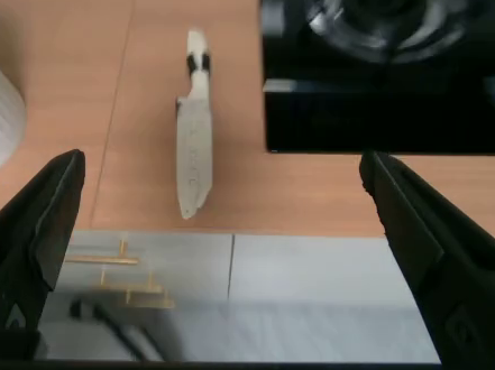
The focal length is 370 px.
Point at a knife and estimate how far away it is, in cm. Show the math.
Position in the image: (193, 104)
Edges: (177, 124), (211, 124)
Apparent span = 211 − 177 = 34 px
True span ≈ 3.8 cm
Distance = focal length × true span / apparent span = 370 × 3.8 / 34 = 41.4 cm
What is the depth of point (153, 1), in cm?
52.0
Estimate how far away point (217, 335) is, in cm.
103.1
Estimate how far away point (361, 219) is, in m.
0.366
